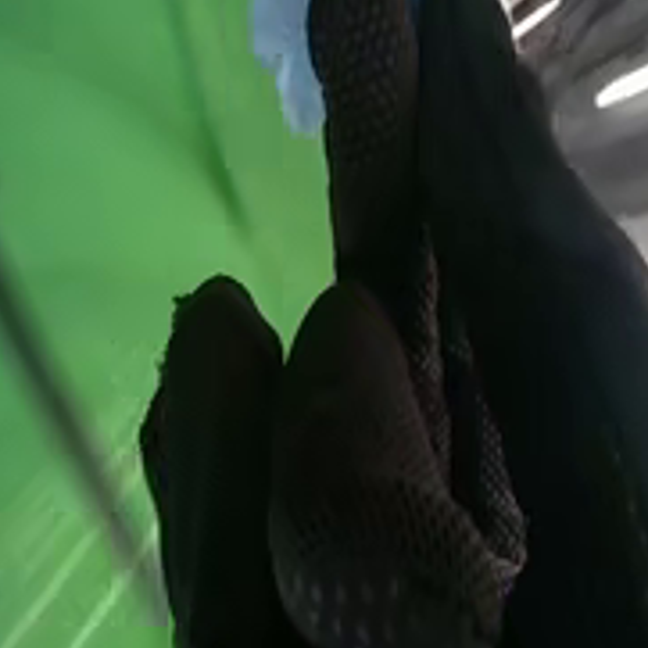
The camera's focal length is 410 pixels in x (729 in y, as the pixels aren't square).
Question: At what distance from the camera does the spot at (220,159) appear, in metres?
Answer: about 1.27 m

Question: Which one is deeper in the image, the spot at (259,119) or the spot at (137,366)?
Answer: the spot at (259,119)

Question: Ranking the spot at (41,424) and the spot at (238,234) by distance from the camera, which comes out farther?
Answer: the spot at (238,234)

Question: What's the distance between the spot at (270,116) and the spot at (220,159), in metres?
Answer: about 0.20 m

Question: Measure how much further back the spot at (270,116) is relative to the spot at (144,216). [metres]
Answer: about 0.21 m

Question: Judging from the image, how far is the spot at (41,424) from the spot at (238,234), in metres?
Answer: about 0.58 m

